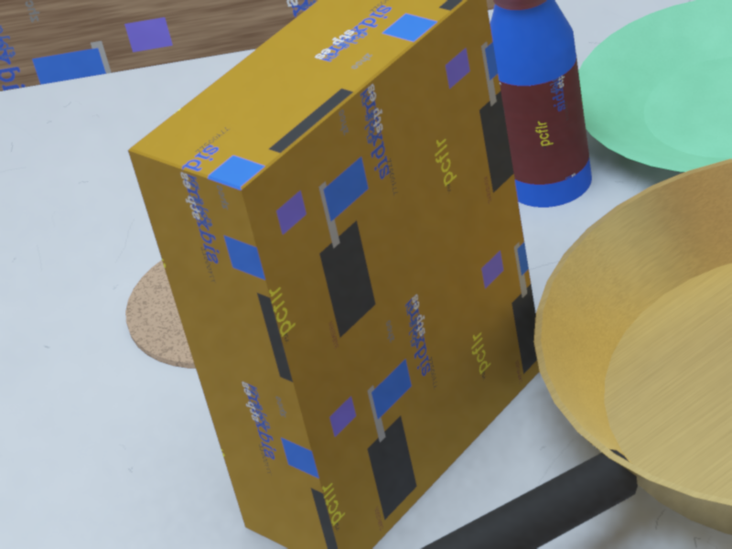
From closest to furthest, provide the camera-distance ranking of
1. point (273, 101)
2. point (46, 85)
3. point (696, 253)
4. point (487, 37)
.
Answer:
point (273, 101), point (487, 37), point (696, 253), point (46, 85)

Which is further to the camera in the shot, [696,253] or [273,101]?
[696,253]

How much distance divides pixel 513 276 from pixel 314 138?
0.561ft

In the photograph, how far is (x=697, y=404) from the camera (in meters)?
0.844

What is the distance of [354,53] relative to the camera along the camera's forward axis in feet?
2.412

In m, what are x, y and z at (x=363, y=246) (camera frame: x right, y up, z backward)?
(-0.001, 0.011, -0.746)

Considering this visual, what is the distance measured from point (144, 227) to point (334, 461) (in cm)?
29.9

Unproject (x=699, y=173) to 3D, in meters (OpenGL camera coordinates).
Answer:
(0.161, 0.049, -0.909)

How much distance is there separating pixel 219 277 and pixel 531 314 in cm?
19.2

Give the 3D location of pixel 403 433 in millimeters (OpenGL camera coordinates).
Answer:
(16, -68, -807)

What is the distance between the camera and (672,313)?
0.894m

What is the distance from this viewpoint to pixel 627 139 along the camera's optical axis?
993 millimetres

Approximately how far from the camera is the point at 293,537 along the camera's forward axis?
81.4 cm

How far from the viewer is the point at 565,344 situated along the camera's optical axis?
2.794 ft

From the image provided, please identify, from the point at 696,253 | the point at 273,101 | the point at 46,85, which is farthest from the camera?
the point at 46,85

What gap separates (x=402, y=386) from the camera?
796 millimetres

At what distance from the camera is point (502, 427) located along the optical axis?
0.860m

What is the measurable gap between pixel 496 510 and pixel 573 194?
27.6 centimetres

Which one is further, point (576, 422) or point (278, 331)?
point (576, 422)

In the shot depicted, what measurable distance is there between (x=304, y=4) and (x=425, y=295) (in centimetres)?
71.2

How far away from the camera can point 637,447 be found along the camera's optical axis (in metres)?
0.829

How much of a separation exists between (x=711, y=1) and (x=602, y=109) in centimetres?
10.9

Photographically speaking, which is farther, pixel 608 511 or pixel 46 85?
pixel 46 85
